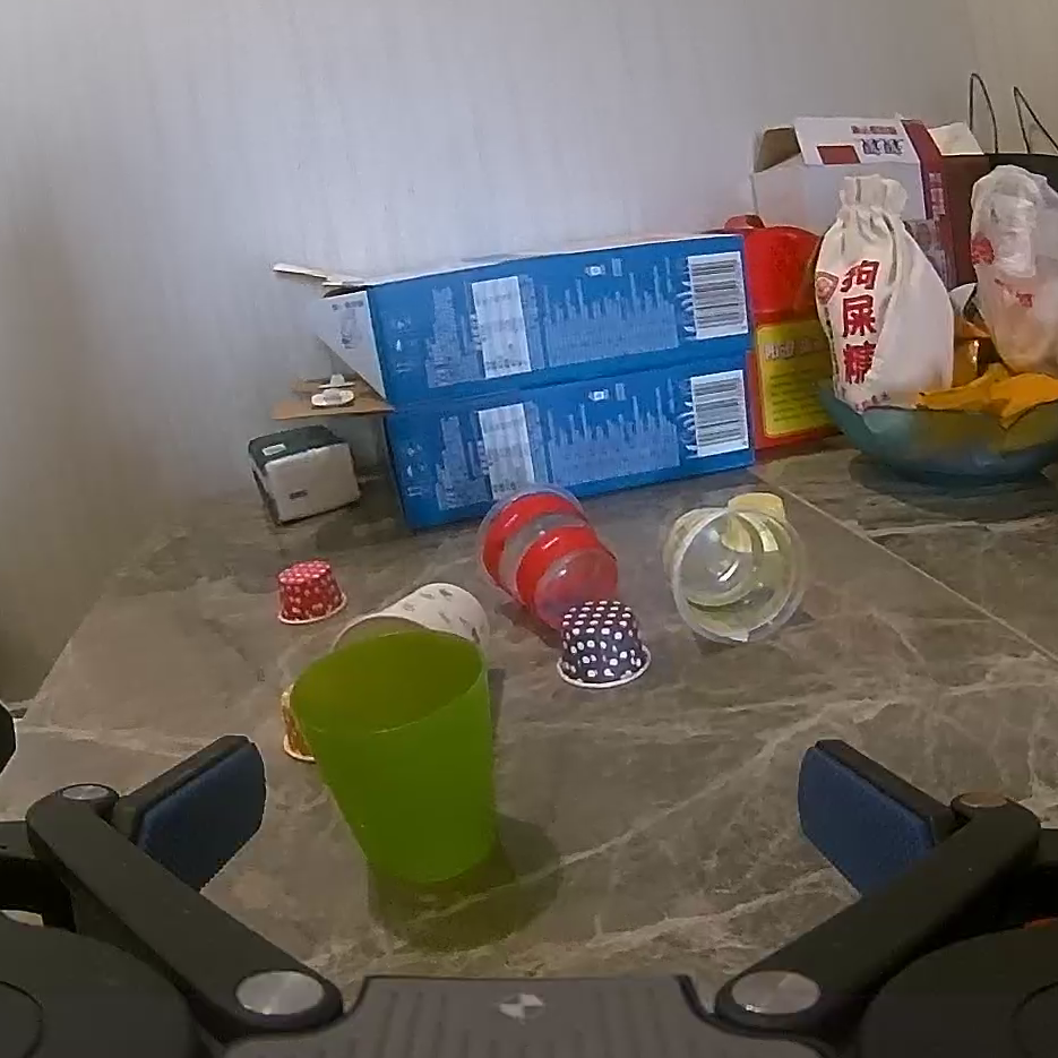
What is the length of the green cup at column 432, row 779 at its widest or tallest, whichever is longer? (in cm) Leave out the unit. 10.0
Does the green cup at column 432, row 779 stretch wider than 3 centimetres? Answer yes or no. Yes
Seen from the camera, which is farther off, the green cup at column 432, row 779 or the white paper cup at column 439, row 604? white paper cup
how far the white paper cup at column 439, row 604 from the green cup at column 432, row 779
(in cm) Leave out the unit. 14.2
